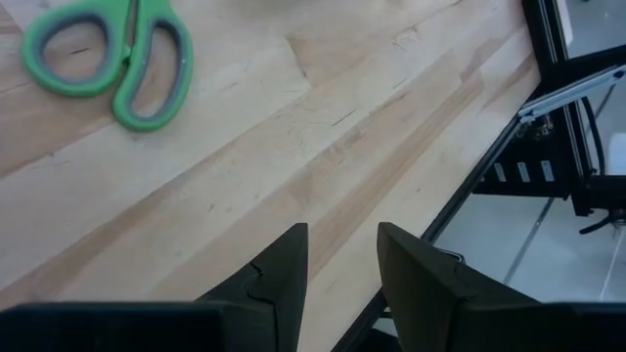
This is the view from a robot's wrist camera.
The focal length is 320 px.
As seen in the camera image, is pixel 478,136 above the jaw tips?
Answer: Yes.
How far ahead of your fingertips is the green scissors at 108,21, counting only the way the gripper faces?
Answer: Around 91 mm to go.
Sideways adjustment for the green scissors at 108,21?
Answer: Something like 123 mm to the left.
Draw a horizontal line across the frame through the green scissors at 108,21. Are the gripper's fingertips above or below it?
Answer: In the frame, the gripper's fingertips are below the green scissors at 108,21.
